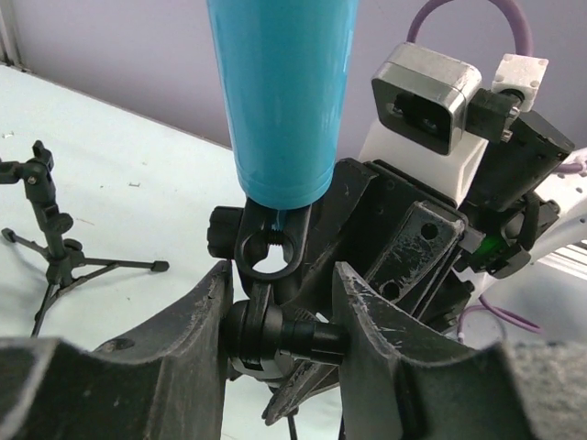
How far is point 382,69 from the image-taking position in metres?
0.174

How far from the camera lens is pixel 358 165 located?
0.201 metres

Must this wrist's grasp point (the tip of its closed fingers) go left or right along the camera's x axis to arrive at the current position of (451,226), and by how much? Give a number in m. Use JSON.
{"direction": "right", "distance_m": 0.072}

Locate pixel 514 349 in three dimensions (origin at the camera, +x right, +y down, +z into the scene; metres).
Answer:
(0.020, 0.012, 0.037)

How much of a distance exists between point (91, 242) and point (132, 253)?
54mm

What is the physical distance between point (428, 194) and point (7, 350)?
0.182m

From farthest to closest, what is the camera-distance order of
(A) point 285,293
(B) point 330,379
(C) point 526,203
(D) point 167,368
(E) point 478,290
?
1. (E) point 478,290
2. (C) point 526,203
3. (B) point 330,379
4. (A) point 285,293
5. (D) point 167,368

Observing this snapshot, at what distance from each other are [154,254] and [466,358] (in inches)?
20.44

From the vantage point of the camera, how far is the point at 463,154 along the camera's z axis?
186 mm

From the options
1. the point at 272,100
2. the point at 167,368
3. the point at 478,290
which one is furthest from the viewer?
the point at 478,290

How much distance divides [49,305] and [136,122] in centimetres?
36.9

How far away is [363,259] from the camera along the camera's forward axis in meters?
0.208

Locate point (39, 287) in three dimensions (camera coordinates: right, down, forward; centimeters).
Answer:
(-29.3, 7.8, 45.0)

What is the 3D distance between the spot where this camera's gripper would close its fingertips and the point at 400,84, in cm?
9.3

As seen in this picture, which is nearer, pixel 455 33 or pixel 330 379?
pixel 330 379

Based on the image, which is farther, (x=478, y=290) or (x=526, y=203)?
(x=478, y=290)

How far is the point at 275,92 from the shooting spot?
9.7 cm

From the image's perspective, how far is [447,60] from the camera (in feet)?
0.546

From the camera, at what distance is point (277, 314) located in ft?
0.381

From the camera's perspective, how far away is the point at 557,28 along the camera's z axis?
1.700ft

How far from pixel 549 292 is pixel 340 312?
27.88 inches

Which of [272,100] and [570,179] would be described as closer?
[272,100]

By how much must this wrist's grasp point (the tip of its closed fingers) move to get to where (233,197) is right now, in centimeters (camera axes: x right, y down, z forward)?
(-9.3, -5.5, 47.8)

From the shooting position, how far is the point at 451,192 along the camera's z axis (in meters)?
0.193

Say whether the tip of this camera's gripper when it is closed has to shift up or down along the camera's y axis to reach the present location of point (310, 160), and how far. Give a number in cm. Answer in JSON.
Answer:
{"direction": "up", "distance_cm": 3.6}

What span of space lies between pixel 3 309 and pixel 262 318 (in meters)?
0.441

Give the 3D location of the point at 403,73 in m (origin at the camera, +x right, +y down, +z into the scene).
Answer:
(0.047, -0.063, 0.170)
